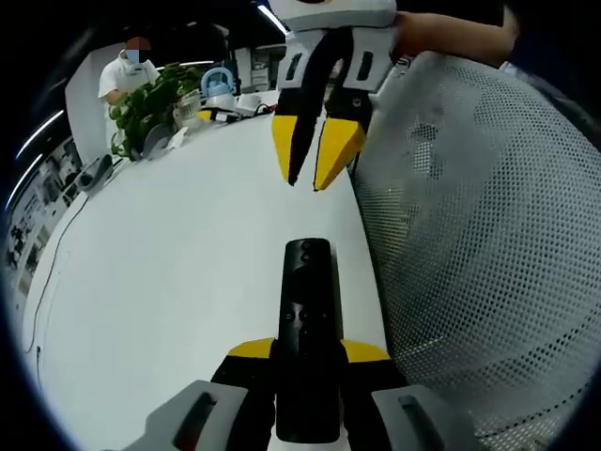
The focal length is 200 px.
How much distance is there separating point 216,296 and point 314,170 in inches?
8.13

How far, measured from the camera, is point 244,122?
47.6cm

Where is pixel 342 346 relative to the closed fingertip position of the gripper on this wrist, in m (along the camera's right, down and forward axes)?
(0.018, 0.003, -0.032)

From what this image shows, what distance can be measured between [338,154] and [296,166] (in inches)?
1.24

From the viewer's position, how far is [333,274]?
0.16 metres

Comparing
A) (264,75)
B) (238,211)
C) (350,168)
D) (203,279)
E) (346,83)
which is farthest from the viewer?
(264,75)

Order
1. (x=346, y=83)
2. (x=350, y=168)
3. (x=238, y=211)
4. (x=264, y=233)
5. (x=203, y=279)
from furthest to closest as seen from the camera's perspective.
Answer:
(x=350, y=168) → (x=238, y=211) → (x=264, y=233) → (x=203, y=279) → (x=346, y=83)

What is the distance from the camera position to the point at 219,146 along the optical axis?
1.175ft

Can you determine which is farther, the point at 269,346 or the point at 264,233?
the point at 264,233

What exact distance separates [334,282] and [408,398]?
0.11m

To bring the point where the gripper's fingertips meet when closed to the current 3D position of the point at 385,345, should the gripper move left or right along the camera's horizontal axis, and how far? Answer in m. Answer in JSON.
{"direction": "right", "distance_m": 0.055}

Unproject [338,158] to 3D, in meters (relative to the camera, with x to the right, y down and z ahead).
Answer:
(0.014, -0.045, 0.099)

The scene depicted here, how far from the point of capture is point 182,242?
7.19 inches

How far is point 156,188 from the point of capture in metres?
0.27

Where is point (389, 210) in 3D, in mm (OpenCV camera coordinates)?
(72, -30, 174)

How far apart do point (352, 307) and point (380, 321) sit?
2.4 centimetres

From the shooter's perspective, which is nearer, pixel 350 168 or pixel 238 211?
pixel 238 211

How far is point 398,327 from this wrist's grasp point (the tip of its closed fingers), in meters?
0.07

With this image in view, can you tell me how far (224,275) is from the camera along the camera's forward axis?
15.8cm

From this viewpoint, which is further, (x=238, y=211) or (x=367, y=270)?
(x=238, y=211)

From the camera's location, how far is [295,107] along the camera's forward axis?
10.1cm

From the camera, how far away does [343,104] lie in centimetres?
8.9

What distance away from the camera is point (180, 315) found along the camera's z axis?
0.13m

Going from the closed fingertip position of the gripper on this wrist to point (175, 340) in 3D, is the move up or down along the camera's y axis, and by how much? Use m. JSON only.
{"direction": "down", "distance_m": 0.028}

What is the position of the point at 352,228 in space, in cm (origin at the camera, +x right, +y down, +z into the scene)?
(4.0, -1.4, 19.3)

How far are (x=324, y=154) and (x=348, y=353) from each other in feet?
0.34

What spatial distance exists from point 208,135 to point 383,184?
1.596ft
